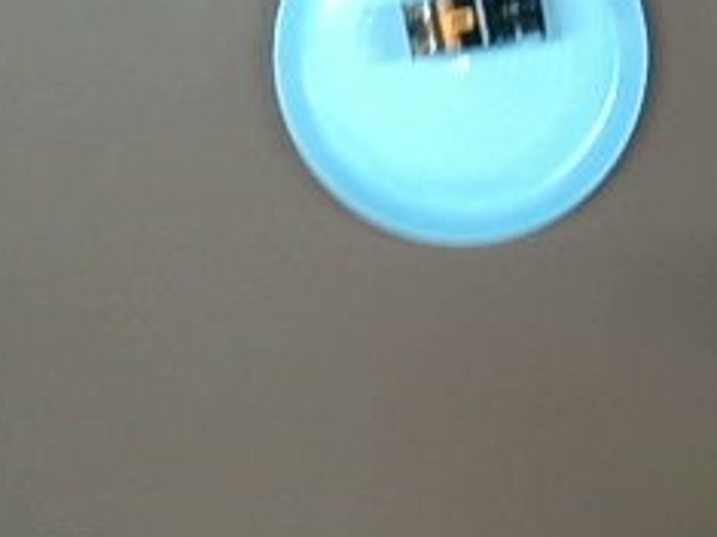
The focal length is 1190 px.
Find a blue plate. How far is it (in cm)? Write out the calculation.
Location: (474, 144)
Edges: (276, 54), (648, 54)
Size in pixels = 648 - 276 = 372 px
True size ≈ 18.4 cm
Distance from the camera = focal length × true size / size in pixels = 1190 × 18.4 / 372 = 58.9 cm
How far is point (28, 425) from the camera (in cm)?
62.8
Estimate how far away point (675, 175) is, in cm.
60.6
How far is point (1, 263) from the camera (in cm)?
61.7
